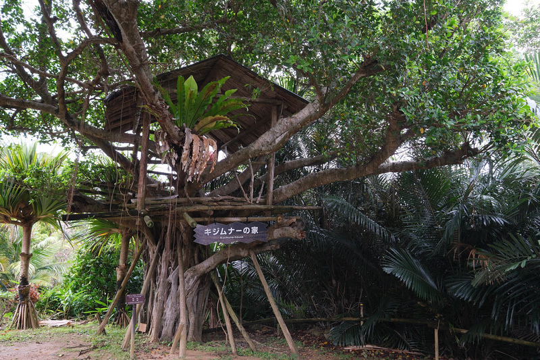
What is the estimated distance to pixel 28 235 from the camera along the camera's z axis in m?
8.18

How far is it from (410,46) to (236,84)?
3138 mm

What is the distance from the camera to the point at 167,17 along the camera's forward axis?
237 inches

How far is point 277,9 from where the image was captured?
555 cm

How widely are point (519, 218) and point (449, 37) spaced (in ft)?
8.91

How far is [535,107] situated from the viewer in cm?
532

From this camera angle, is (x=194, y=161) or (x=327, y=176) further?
(x=327, y=176)

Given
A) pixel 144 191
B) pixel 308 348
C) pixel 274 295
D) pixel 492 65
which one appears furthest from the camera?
pixel 274 295

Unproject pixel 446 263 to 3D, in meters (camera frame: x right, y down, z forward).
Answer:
(2.83, 1.33, 5.91)

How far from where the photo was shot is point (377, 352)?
6.09 meters

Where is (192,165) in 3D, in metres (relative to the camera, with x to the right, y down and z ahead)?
(-0.99, -0.19, 4.72)

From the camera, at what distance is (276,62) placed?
17.2 ft

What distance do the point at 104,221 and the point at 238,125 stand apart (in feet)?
11.1

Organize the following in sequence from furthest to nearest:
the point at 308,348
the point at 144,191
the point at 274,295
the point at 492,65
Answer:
the point at 274,295 → the point at 308,348 → the point at 144,191 → the point at 492,65

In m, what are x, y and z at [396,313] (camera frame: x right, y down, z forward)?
(2.24, 2.37, 6.52)

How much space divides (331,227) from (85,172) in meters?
4.69

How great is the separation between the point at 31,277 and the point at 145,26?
33.1 ft

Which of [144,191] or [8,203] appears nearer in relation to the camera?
[144,191]

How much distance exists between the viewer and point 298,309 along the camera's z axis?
26.3ft

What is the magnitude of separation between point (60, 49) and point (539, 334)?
7.50 meters

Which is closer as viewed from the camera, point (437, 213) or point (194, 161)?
point (194, 161)

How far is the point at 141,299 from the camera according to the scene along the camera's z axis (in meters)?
5.29

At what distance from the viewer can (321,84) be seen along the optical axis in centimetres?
611
